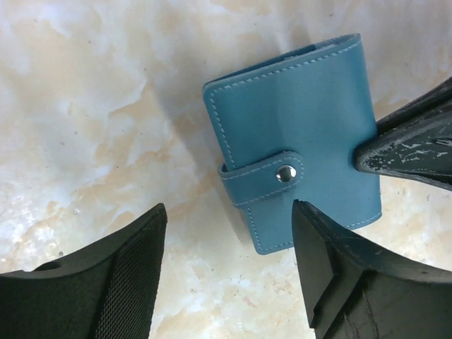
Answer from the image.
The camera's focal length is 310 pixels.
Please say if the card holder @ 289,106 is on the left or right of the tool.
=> right
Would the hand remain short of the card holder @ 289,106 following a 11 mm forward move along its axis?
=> yes
